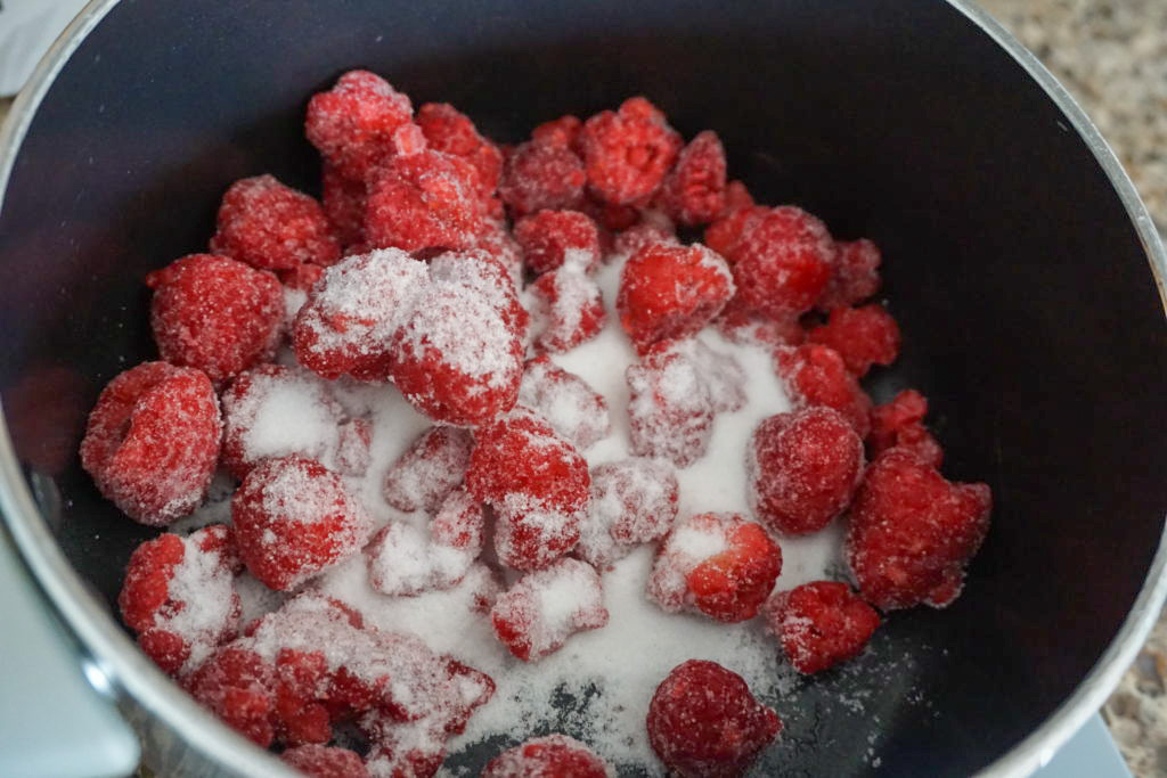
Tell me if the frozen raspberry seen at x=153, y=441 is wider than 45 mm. no
